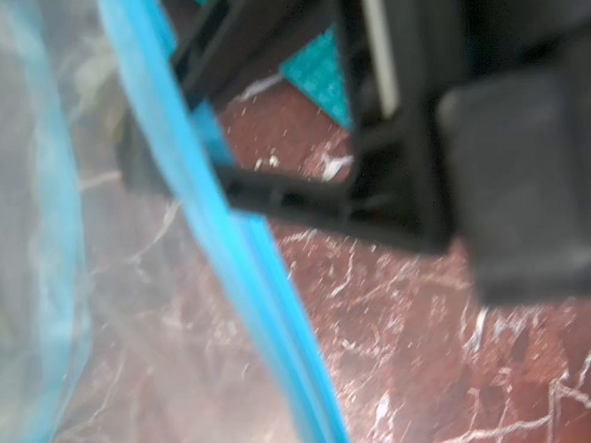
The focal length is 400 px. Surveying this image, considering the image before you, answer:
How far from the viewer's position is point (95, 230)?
0.19 meters

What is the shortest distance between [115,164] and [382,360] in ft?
0.61

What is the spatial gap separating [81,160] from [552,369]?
347 mm

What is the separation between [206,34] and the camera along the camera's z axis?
0.284ft

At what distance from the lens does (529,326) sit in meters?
0.30

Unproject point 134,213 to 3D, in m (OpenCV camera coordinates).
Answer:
(-0.082, -0.003, 0.201)

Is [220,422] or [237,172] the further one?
[220,422]

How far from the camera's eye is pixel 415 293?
264mm

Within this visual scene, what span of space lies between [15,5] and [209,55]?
0.574ft

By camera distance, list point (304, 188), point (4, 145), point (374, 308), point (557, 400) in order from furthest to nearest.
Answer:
point (557, 400) > point (374, 308) > point (4, 145) > point (304, 188)

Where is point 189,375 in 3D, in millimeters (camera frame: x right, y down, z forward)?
(-54, 74, 196)

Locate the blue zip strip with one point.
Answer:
(251, 248)

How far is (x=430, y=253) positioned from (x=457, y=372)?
241 mm

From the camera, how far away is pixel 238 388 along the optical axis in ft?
0.67

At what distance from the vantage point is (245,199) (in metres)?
0.09

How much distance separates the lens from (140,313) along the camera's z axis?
0.19 metres

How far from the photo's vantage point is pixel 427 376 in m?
0.26

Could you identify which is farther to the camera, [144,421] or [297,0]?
[144,421]
